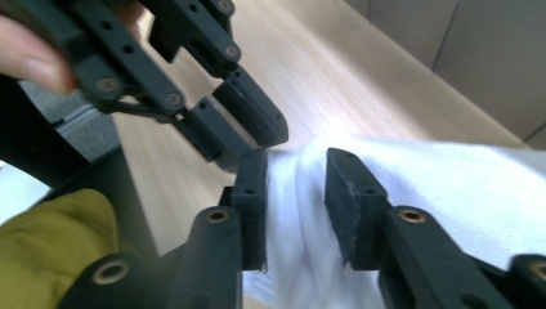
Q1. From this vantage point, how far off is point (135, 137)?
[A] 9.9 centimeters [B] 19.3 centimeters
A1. [B] 19.3 centimeters

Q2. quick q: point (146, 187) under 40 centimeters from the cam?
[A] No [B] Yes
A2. [B] Yes

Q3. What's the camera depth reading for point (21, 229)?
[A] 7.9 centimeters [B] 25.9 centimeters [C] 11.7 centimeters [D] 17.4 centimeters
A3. [B] 25.9 centimeters

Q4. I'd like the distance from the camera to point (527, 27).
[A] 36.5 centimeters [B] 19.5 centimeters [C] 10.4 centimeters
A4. [C] 10.4 centimeters

